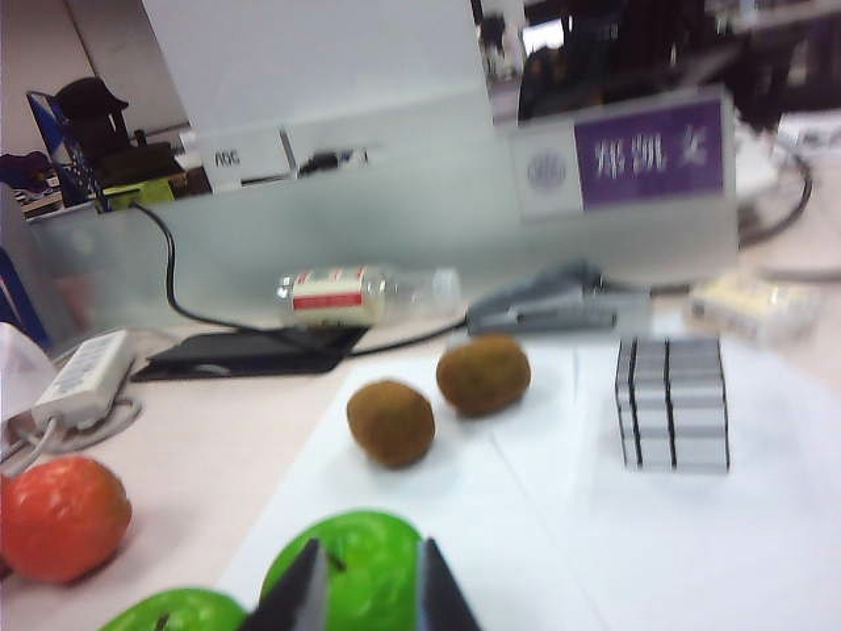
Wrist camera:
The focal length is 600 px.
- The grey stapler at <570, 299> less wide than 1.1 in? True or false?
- false
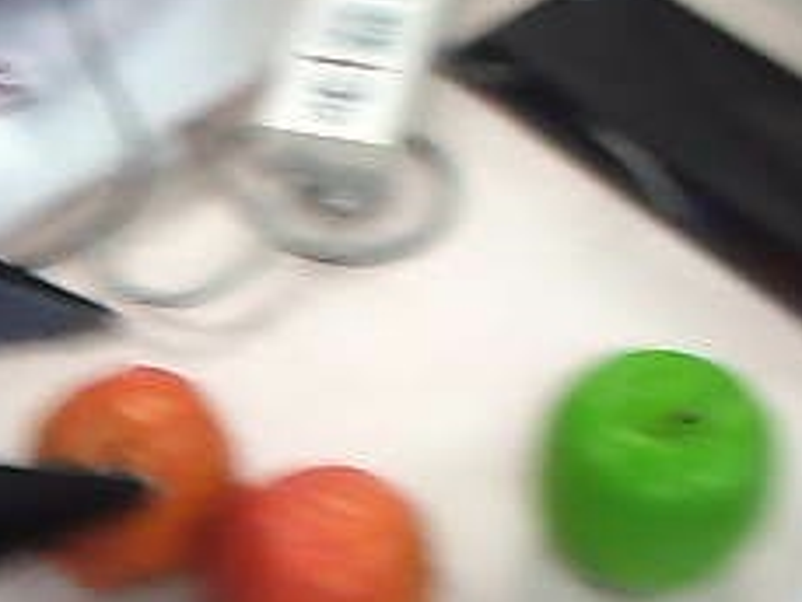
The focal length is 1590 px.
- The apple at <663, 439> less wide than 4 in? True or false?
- true
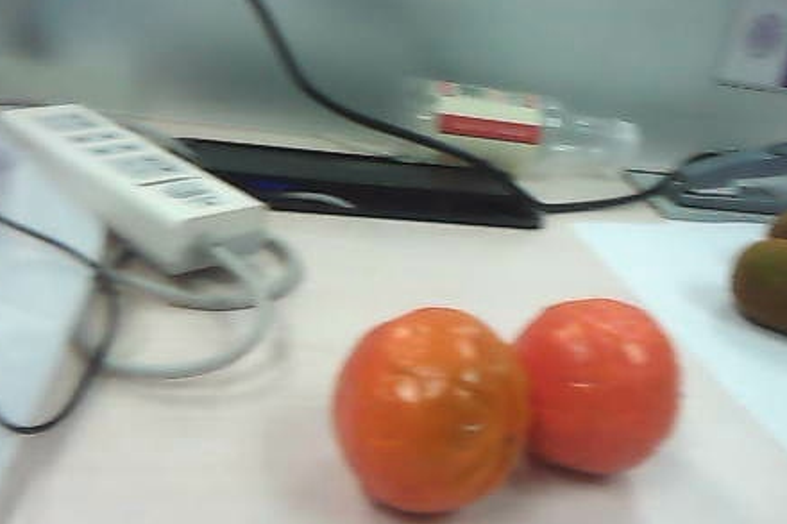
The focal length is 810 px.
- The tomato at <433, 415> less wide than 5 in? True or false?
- true
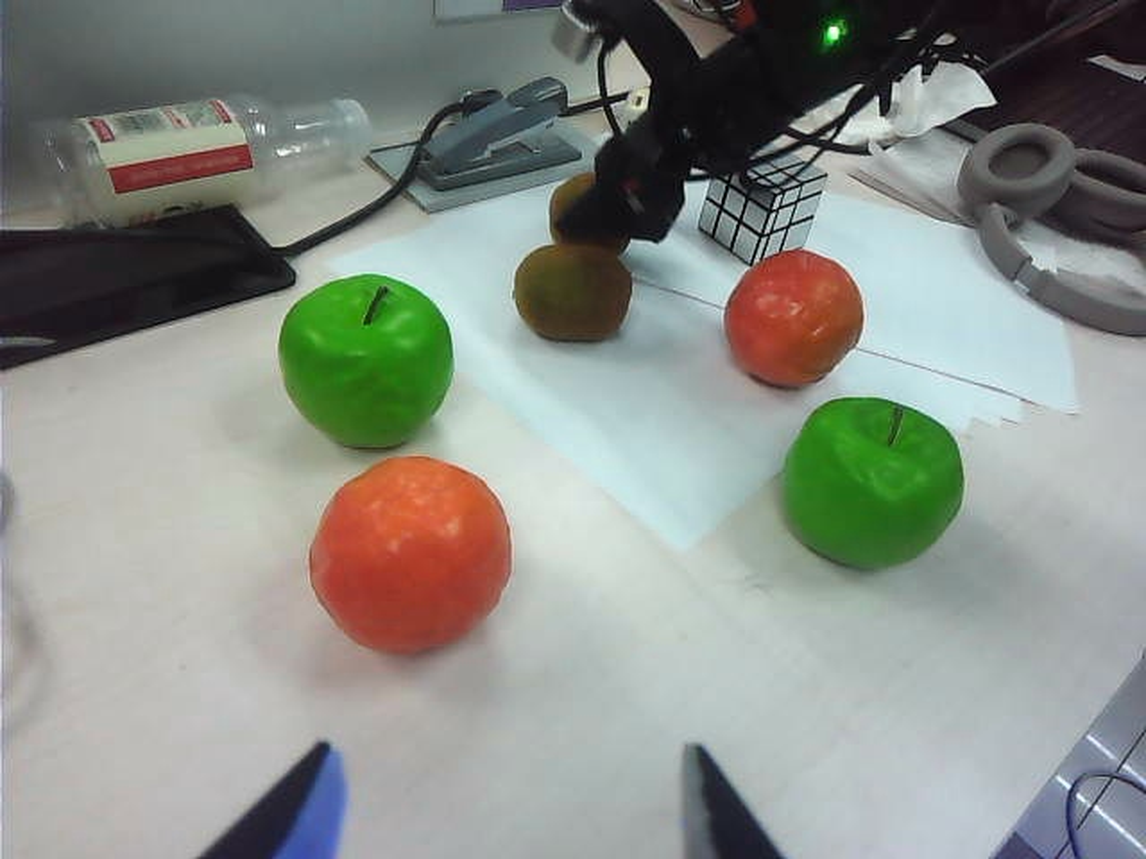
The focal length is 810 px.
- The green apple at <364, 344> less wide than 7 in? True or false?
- true
